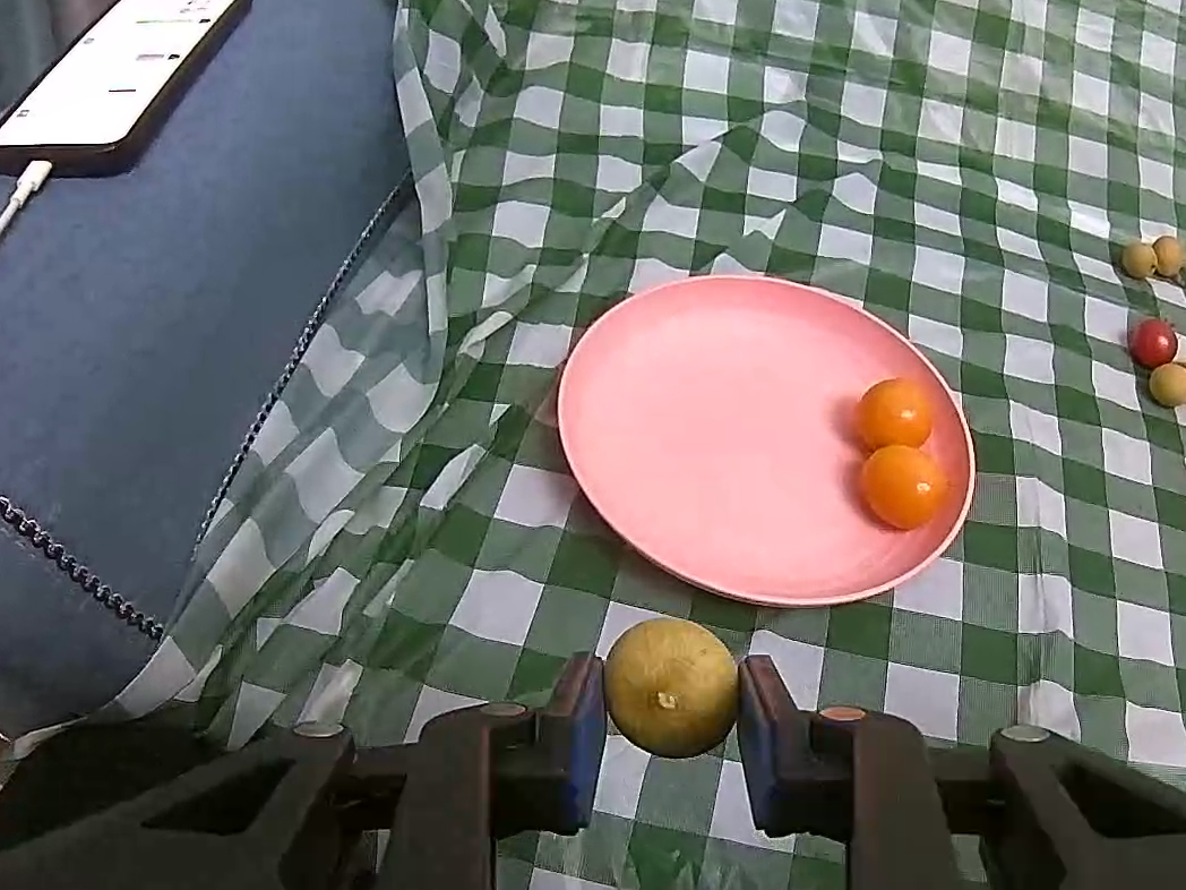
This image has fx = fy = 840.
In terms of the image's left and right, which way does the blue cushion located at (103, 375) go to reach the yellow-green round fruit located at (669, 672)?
right

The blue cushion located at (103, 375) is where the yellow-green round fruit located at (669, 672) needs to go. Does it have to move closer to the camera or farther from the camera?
farther

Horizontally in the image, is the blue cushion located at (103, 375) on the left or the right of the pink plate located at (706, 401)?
left

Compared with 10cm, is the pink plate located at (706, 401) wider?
Yes.

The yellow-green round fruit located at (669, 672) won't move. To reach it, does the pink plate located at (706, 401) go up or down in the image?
down

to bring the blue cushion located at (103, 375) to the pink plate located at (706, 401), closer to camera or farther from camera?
farther

